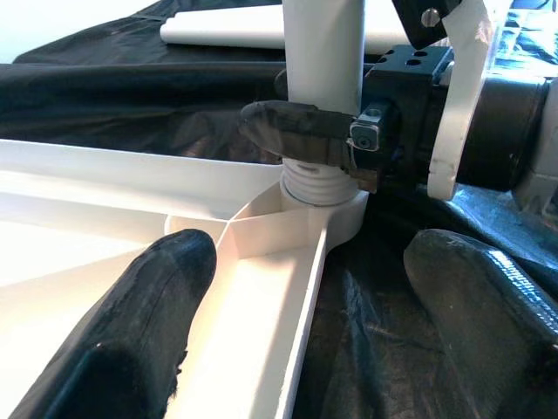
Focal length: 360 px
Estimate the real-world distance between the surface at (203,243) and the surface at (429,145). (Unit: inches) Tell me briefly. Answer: 3.8 inches or so.
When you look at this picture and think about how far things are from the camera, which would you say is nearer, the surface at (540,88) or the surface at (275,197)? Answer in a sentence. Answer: The surface at (540,88) is closest.
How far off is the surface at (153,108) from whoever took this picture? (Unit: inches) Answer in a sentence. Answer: I'd estimate 12.7 inches.
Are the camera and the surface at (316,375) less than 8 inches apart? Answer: yes
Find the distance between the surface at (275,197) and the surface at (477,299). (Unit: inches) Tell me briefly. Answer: Roughly 5.2 inches.
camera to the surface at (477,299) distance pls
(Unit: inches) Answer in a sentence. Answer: That's 2.8 inches.
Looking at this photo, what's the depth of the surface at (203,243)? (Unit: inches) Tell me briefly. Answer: Around 3.7 inches.
